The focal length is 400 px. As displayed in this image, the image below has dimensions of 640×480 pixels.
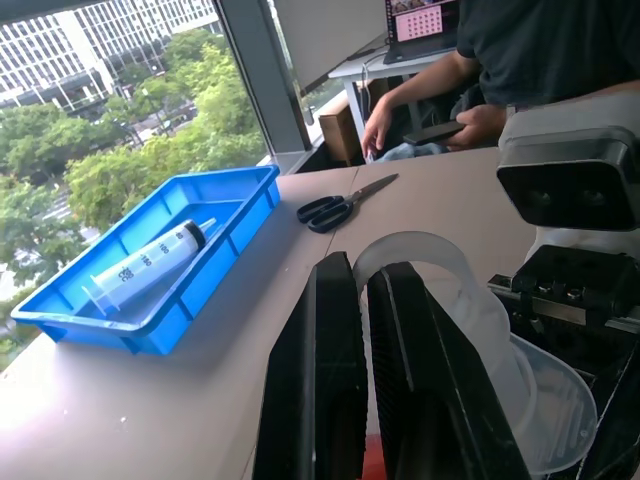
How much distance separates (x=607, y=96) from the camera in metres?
0.136

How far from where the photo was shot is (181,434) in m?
0.347

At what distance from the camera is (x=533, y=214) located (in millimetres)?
146

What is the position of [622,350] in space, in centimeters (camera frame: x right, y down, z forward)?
(10.3, 3.7, 13.9)

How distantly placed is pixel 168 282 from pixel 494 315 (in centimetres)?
49.2

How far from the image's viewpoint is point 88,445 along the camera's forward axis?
36.6 cm

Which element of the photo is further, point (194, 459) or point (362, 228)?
point (362, 228)

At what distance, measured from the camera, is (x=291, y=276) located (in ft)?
1.590

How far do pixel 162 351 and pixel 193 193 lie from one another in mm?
344

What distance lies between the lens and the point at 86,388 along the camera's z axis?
42.9cm

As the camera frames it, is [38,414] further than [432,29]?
No

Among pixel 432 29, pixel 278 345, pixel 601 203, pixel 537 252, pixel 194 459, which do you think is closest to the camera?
pixel 278 345

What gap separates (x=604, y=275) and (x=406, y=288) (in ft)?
0.367

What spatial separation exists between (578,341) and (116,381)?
43.2cm

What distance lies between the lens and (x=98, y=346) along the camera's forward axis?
1.572 feet

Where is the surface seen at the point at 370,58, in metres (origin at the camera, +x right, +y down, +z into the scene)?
(0.153, -0.606, 1.314)

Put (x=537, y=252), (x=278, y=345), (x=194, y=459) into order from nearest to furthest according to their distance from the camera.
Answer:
(x=278, y=345) → (x=537, y=252) → (x=194, y=459)

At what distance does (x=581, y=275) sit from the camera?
151 millimetres

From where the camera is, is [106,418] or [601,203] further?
[106,418]

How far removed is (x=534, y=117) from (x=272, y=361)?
0.132 m

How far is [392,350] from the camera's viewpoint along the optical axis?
67mm

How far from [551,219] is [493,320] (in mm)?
51

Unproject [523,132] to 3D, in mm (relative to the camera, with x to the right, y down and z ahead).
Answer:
(72, -40, 144)
